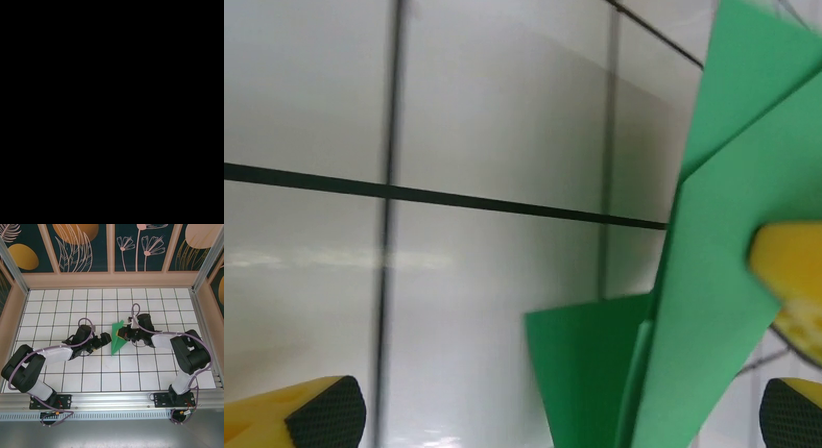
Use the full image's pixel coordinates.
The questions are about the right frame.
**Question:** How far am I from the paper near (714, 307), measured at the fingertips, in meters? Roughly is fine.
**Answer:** 0.06 meters

